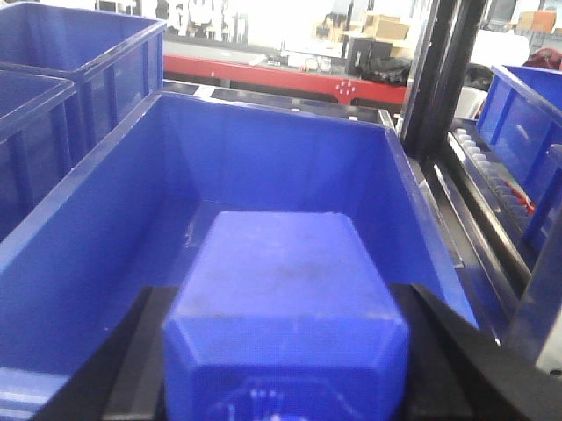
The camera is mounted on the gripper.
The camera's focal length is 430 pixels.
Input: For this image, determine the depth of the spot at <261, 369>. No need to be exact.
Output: 6 cm
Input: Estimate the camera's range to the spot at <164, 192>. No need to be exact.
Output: 68 cm
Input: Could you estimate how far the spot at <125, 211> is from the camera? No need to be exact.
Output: 53 cm
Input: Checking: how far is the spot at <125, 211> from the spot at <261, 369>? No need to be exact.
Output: 50 cm
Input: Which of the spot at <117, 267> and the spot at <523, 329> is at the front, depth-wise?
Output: The spot at <523, 329>
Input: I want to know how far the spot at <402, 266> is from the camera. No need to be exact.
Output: 45 cm
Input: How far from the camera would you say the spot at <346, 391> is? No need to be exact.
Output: 6 cm
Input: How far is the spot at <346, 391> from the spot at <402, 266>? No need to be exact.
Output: 40 cm
